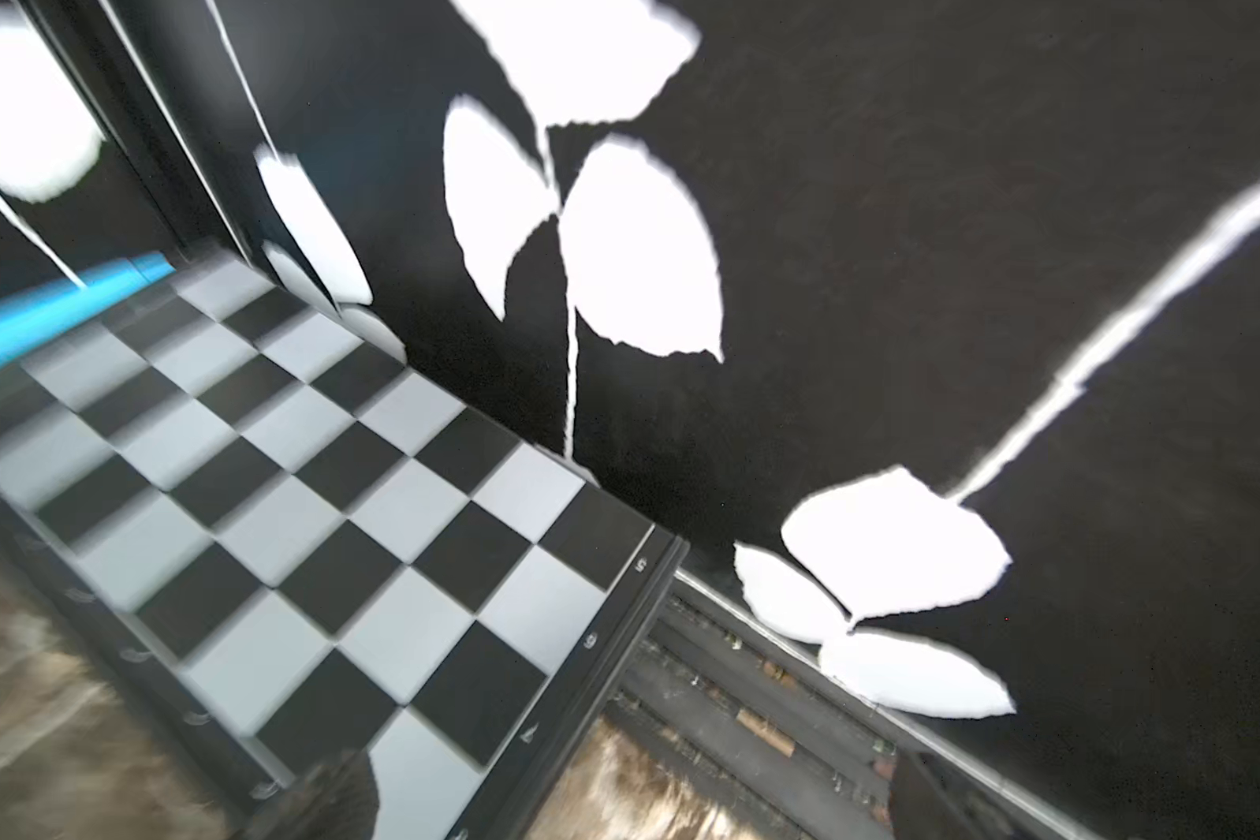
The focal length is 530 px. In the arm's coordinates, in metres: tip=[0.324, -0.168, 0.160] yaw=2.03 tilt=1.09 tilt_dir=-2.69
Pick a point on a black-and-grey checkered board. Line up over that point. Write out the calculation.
Black-and-grey checkered board: at (301, 508)
Spot straight below the gripper: (616, 833)
Error right in the picture ≈ -0.150 m
Error up in the picture ≈ 0.114 m
Picture right, in the arm's axes = (cos(yaw), sin(yaw)) = (cos(2.03), sin(2.03)) = (-0.443, 0.896)
Picture up, in the arm's axes = (-sin(yaw), cos(yaw)) = (-0.896, -0.443)
Move = error right * picture right + error up * picture up = -0.150 * (-0.443, 0.896) + 0.114 * (-0.896, -0.443) = (-0.036, -0.185) m
Target = tip + move = (0.324, -0.168) + (-0.036, -0.185) = (0.288, -0.353) m
Length of the move = sqrt((-0.036)^2 + (-0.185)^2) = 0.188 m
Lined up before the move (within 0.02 m)? 0.188 >= 0.02, so no
